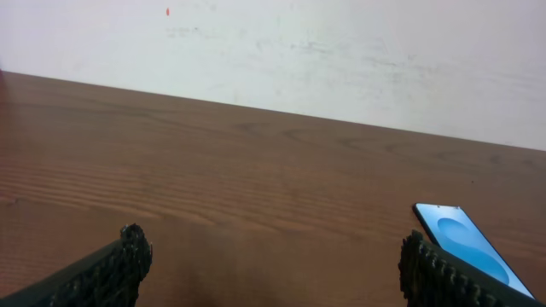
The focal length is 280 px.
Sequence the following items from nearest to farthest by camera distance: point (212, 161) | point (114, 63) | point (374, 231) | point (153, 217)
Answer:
point (153, 217) → point (374, 231) → point (212, 161) → point (114, 63)

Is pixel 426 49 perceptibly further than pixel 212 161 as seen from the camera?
Yes

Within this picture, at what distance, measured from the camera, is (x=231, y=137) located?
1.625ft

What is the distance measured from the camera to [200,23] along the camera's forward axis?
539 mm

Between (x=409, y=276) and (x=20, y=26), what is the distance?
2.550 ft

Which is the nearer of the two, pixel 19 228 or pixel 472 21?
pixel 19 228

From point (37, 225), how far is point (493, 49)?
2.562ft

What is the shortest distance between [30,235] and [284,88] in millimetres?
478

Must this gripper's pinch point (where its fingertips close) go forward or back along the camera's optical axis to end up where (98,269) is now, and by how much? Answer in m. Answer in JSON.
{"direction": "back", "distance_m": 0.021}

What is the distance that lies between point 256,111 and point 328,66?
17.8 centimetres

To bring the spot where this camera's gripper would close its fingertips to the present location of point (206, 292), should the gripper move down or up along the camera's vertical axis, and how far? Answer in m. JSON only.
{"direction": "down", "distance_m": 0.091}

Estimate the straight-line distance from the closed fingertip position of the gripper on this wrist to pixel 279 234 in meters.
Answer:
0.232

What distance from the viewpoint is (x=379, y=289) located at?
0.912 feet

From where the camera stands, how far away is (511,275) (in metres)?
0.310

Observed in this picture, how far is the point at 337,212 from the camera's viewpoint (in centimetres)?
36.8

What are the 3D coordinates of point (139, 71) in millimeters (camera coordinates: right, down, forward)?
(-291, -177, 590)

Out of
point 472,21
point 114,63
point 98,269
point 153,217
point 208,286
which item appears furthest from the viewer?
point 114,63

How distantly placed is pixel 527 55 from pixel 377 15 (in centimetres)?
32.3

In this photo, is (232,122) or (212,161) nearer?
(212,161)

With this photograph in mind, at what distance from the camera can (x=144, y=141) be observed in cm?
43.7

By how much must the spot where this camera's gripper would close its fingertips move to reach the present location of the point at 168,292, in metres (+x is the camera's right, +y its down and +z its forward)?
(-0.092, 0.088, 0.145)

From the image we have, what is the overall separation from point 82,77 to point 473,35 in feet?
2.675

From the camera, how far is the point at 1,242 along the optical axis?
254 mm

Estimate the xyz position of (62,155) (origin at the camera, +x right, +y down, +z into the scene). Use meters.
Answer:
(-0.292, 0.003, 0.377)

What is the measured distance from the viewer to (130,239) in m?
0.091

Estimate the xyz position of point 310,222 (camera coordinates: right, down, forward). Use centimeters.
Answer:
(4.4, 8.5, 34.4)

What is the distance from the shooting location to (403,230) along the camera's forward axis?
357 millimetres
